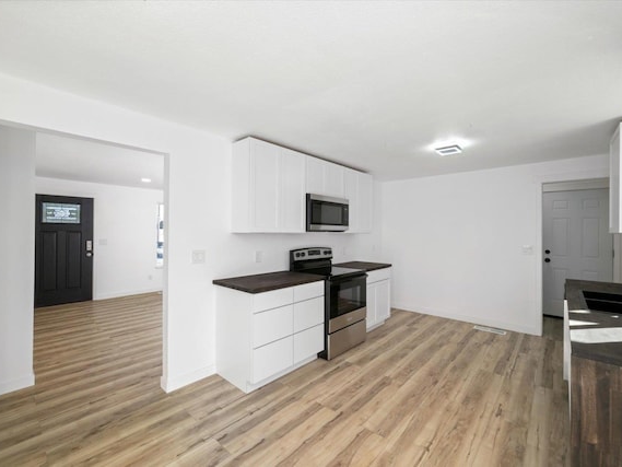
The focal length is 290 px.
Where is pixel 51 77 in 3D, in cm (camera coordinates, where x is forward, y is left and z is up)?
(181, 158, 95)

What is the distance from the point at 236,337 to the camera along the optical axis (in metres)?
2.63

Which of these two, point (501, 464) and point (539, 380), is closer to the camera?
point (501, 464)

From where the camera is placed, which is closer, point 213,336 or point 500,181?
point 213,336

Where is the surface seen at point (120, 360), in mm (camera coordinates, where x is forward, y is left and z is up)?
(3130, 2013, -1346)

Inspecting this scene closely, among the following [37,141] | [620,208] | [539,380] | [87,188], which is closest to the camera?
[620,208]

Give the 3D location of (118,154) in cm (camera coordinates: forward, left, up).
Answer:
(379, 246, 101)

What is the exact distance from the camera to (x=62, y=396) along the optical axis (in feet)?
8.03

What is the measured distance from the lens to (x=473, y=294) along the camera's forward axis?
4.35m

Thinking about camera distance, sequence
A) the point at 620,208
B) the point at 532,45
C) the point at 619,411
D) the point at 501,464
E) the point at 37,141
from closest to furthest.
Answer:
the point at 619,411 < the point at 532,45 < the point at 501,464 < the point at 620,208 < the point at 37,141

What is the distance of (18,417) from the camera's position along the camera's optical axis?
2.18 m

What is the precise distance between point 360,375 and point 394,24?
108 inches

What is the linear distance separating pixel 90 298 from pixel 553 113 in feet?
24.5

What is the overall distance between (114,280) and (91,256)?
26.1 inches

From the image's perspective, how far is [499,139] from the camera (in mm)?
2866

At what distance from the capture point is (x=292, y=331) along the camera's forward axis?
110 inches

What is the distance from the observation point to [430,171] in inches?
172

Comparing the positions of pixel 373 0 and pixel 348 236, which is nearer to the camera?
pixel 373 0

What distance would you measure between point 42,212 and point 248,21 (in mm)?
6057

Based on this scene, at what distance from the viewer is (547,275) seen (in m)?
4.59

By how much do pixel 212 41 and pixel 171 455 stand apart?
237cm

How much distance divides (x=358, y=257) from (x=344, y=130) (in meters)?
2.63

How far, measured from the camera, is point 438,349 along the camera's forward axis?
11.1ft
